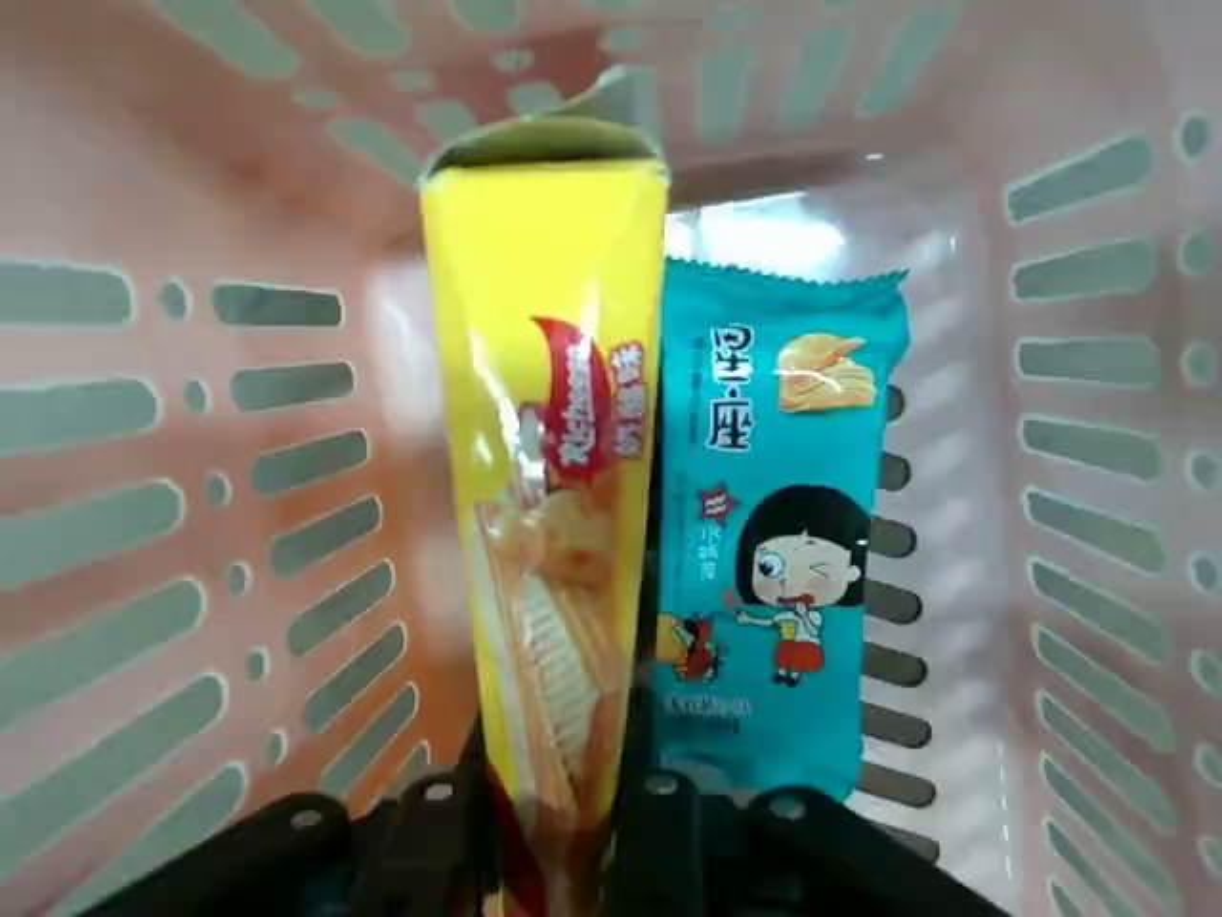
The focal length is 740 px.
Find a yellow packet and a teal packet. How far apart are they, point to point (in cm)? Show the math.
Yellow packet: at (545, 209), depth ≈ 9.7 cm
Teal packet: at (778, 363), depth ≈ 15.7 cm
Offset in the image plane ≈ 4.6 cm
Depth offset = 15.7 - 9.7 = 6.0 cm
Straight-line distance = √(offset in the image plane² + depth offset²) = √(4.6² + 6.0²) = 7.6 cm
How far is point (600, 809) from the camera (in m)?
0.109
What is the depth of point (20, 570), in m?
0.095
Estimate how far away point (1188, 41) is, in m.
0.102
